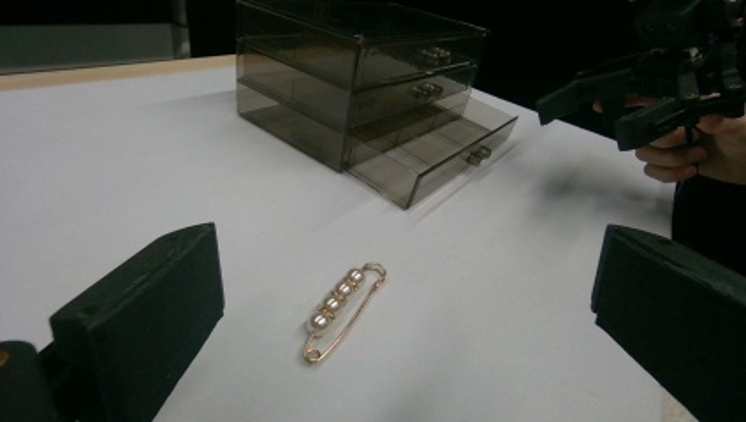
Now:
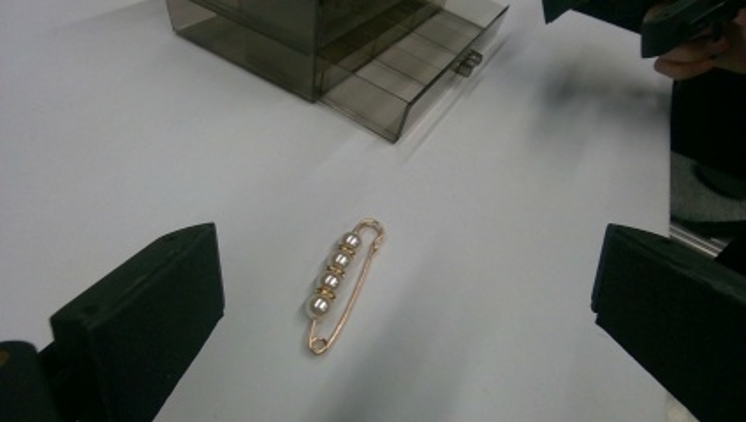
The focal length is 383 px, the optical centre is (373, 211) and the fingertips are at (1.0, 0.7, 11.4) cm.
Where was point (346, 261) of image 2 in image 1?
[348, 290]
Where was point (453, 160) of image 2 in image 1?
[457, 229]
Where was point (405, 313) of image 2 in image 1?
[398, 344]
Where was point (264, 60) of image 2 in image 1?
[306, 138]
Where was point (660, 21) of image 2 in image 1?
[630, 120]
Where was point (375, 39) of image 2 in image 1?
[399, 130]
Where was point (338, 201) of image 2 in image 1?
[349, 247]
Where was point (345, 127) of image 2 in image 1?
[365, 193]
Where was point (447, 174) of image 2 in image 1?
[451, 239]
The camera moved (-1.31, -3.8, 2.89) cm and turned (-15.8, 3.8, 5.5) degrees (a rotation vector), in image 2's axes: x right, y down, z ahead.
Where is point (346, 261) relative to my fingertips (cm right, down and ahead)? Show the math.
In image 1: (348, 290)
Lens distortion: small
Without the rotation = (348, 290) rotated by (15.8, -3.8, -5.5) degrees = (326, 187)
Parallax in y = 187 − 261 = -74 px
Pixels from centre = 187 − 211 = -24 px
Depth = (focal length × move down − pixels from centre × move ahead) / parallax = (383 × (-3.8) − (-24) × 2.89) / (-74) = (-1455.4 − (-69.36)) / (-74) = -1386.04 / (-74) = 18.7 cm
Right of the camera = (x − centre x) × depth / focal length = (346 − 373) × 18.7 / 383 = -1.3 cm
Down from the camera = (y − centre y) × depth / focal length = (261 − 211) × 18.7 / 383 = 2.4 cm
Offset = (right, down, depth) − fingertips = (-1.3, 2.4, 18.7) − (1.0, 0.7, 11.4) = (-2.3, 1.7, 7.3) cm
Between the fingers? no
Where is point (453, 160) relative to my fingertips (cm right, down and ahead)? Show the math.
In image 1: (457, 229)
Lens distortion: small
Without the rotation = (457, 229) rotated by (15.8, -3.8, -5.5) degrees = (429, 115)
Parallax in y = 115 − 160 = -45 px
Pixels from centre = 115 − 211 = -96 px
Depth = (focal length × move down − pixels from centre × move ahead) / parallax = (383 × (-3.8) − (-96) × 2.89) / (-45) = (-1455.4 − (-277.44)) / (-45) = -1177.96 / (-45) = 26.2 cm
Right of the camera = (x − centre x) × depth / focal length = (453 − 373) × 26.2 / 383 = 5.5 cm
Down from the camera = (y − centre y) × depth / focal length = (160 − 211) × 26.2 / 383 = -3.5 cm
Offset = (right, down, depth) − fingertips = (5.5, -3.5, 26.2) − (1.0, 0.7, 11.4) = (4.5, -4.2, 14.8) cm
Between the fingers? no
